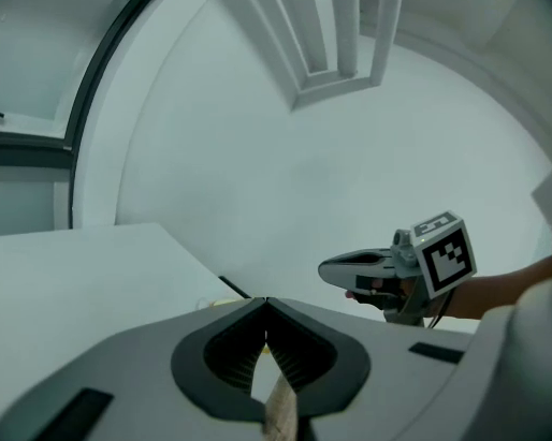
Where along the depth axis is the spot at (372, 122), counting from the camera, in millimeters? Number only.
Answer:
862
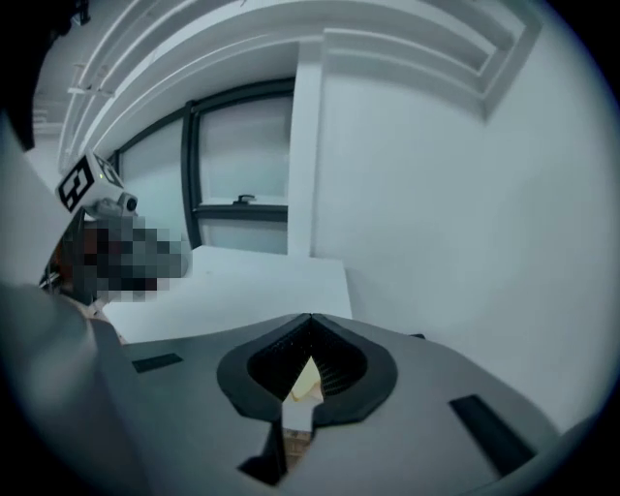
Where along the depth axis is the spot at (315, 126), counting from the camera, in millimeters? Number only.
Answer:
491
